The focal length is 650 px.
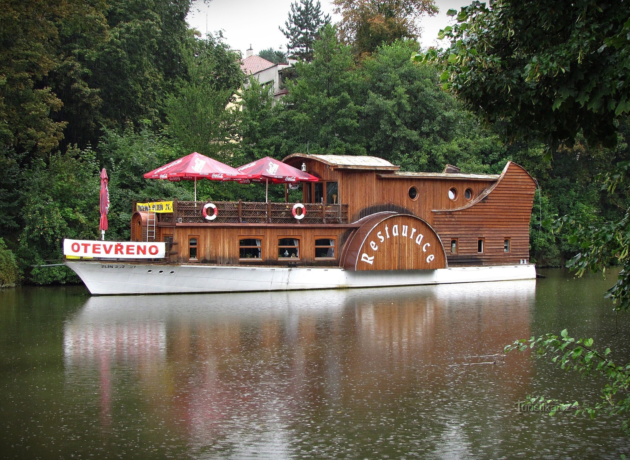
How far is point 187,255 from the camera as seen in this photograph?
21719 millimetres

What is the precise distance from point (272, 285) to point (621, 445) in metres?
15.9

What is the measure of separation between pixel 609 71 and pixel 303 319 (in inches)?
460

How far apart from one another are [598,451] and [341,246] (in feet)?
55.9

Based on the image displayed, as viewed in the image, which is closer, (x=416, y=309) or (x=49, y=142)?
(x=416, y=309)

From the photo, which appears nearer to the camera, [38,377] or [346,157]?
[38,377]

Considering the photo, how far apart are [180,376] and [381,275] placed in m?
14.5

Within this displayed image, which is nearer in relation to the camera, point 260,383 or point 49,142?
point 260,383

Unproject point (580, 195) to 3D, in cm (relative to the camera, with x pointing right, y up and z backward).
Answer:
(1532, 201, -3750)

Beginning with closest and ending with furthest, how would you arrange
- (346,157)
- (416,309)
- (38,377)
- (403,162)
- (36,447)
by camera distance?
(36,447) < (38,377) < (416,309) < (346,157) < (403,162)

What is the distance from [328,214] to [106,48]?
48.1 ft

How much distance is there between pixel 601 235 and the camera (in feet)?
18.0

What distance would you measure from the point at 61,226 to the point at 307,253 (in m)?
9.74

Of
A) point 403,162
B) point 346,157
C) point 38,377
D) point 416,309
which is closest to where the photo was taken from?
point 38,377

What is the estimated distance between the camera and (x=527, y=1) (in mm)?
6438

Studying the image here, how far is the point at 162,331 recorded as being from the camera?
14.9 m

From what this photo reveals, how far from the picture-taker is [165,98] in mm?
34906

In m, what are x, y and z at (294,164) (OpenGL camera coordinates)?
(-0.82, 2.66, -26.61)

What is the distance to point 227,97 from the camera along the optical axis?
33.4 meters

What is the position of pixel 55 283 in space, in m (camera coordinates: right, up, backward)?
(-10.23, -2.11, -25.62)

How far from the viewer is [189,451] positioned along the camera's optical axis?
24.7 feet

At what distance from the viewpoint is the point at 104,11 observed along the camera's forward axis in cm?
3000

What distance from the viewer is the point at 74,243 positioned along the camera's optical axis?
20.1 meters
